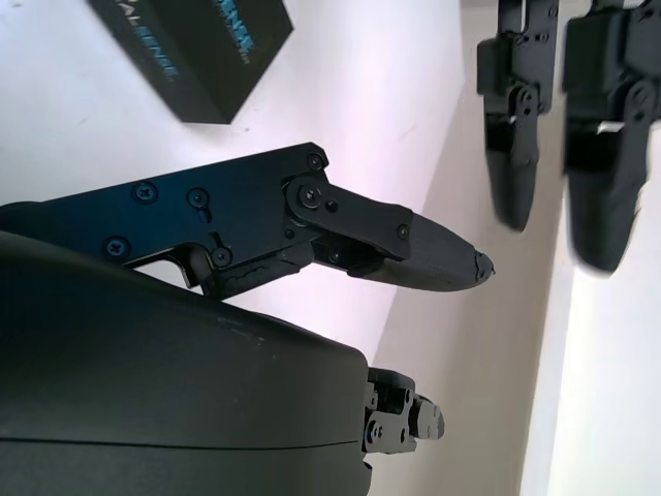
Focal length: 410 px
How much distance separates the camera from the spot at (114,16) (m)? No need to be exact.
0.19
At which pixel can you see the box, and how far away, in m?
(195,48), 0.21 m
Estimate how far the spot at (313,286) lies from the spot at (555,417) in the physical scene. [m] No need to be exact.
0.53
